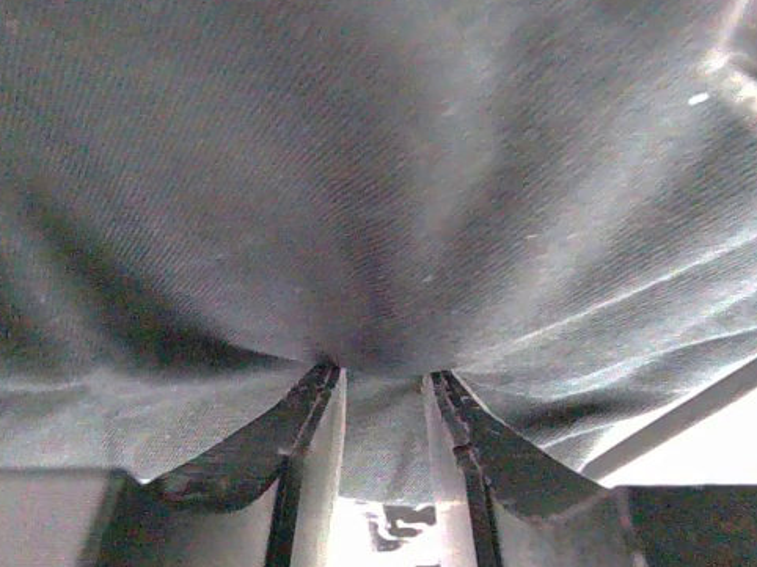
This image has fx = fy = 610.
forward gap from the fingertips along the gripper's axis to the black t-shirt at <362, 149>:
0.7 cm
gripper lateral delta to the black t-shirt at <362, 149>:
0.4 cm to the left
